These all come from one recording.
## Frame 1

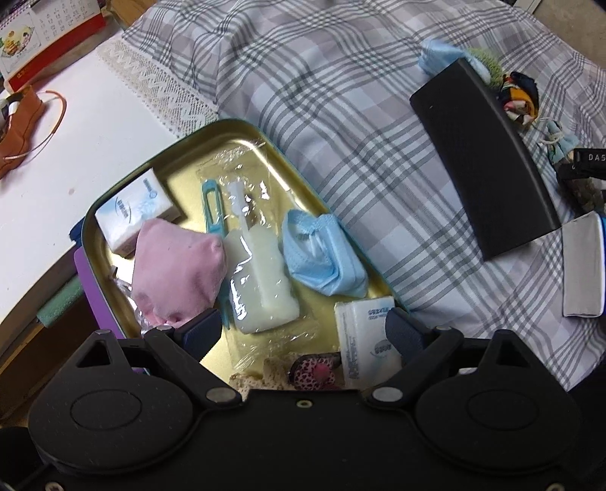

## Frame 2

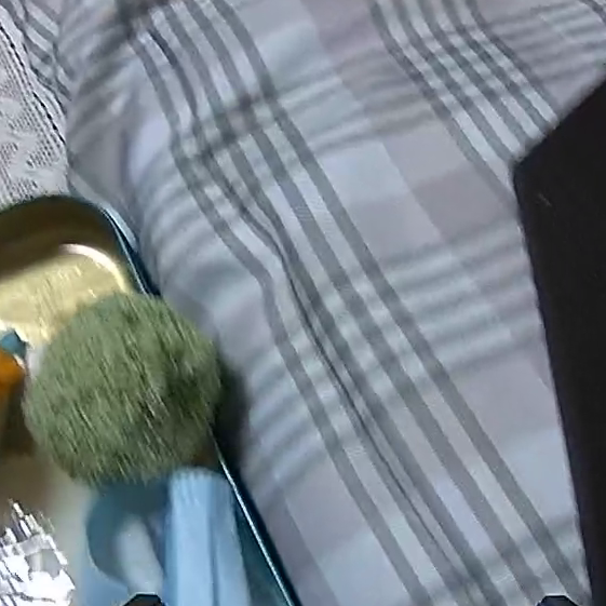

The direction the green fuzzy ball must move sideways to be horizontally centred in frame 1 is left.
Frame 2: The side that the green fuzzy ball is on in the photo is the left.
